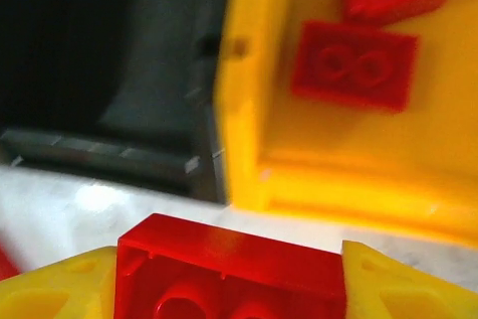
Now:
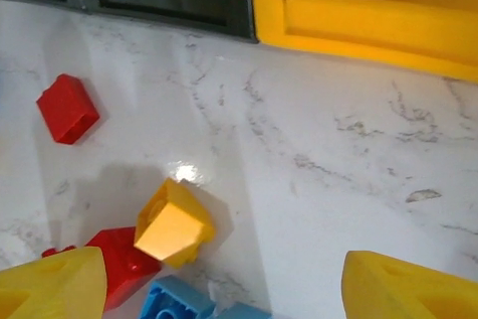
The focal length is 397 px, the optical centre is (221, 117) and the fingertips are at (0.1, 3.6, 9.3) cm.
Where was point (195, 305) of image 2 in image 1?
out of view
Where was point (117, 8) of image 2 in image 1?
[36, 162]
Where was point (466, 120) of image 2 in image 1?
[457, 264]
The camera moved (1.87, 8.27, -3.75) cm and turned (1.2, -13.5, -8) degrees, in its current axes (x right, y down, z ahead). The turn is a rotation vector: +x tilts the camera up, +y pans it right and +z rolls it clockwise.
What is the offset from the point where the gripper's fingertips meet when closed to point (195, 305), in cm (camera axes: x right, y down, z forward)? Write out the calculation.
Same point in image 1: out of view, so can't triangulate
Depth ≈ 19.7 cm
Right of the camera = (x − centre x) × depth ÷ focal length = (195 − 221) × 19.7 ÷ 397 = -1.3 cm
Down from the camera = (y − centre y) × depth ÷ focal length = (305 − 117) × 19.7 ÷ 397 = 9.3 cm
Offset = (right, down, depth) − fingertips = (-1.3, 9.3, 19.7) − (0.1, 3.6, 9.3) = (-1.4, 5.7, 10.4) cm
Between the fingers? no
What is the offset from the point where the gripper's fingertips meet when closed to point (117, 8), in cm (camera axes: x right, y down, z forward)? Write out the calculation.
Same point in image 1: (36, 162)
Lens distortion: small
Without the rotation = (36, 162) rotated by (-1.2, 13.5, 8) degrees = (135, 149)
Shift in y = 149 − 8 = 141 px
Pixels from centre = 149 − 117 = 32 px
Depth = (focal length × move down − pixels from centre × move ahead) ÷ shift = (397 × 8.27 − 32 × (-3.75)) ÷ 141 = (3283.19 − (-120)) ÷ 141 = 3403.19 ÷ 141 = 24.1 cm
Right of the camera = (x − centre x) × depth ÷ focal length = (117 − 221) × 24.1 ÷ 397 = -6.3 cm
Down from the camera = (y − centre y) × depth ÷ focal length = (8 − 117) × 24.1 ÷ 397 = -6.6 cm
Offset = (right, down, depth) − fingertips = (-6.3, -6.6, 24.1) − (0.1, 3.6, 9.3) = (-6.4, -10.2, 14.8) cm
Between the fingers? no
